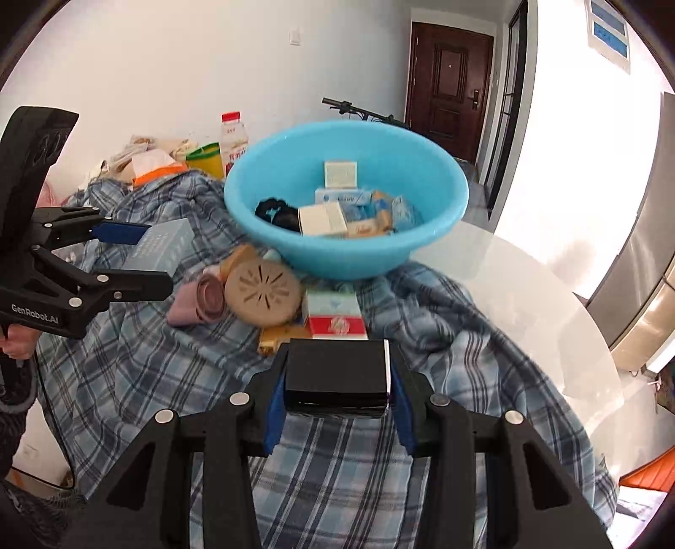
Which is the far one, the spot at (353, 191) or the spot at (193, 382)?
[1] the spot at (193, 382)
[2] the spot at (353, 191)
=> [2]
Compare the depth of the spot at (259, 134) and the spot at (391, 359); which is closer to the camera?
[1] the spot at (259, 134)
[2] the spot at (391, 359)
=> [2]
What distance separates the spot at (382, 130) from the spot at (353, 191)?
[1] 0.258 m
[2] 0.125 m
[3] 0.179 m
[4] 0.087 m
=> [2]
Compute the norm of the vector from the spot at (259, 134) to the spot at (511, 266).
[1] 1.216 m
[2] 0.599 m
[3] 0.853 m
=> [1]
